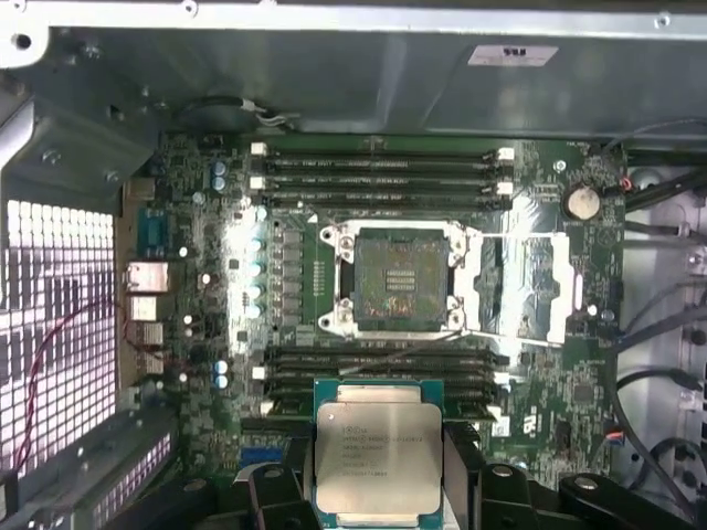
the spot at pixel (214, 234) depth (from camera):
27.9 cm
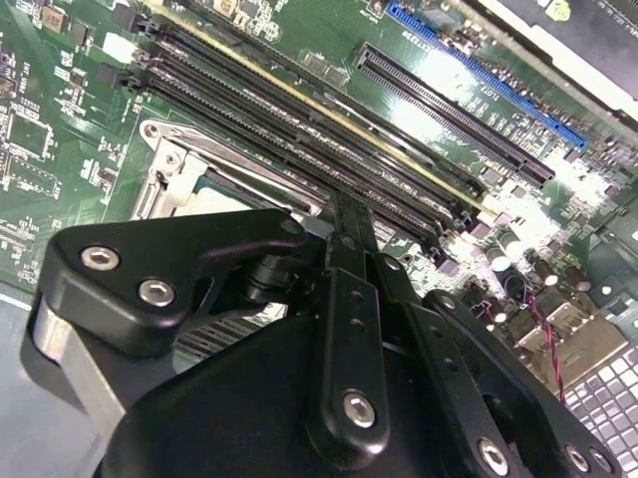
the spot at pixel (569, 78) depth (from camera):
8.2 cm
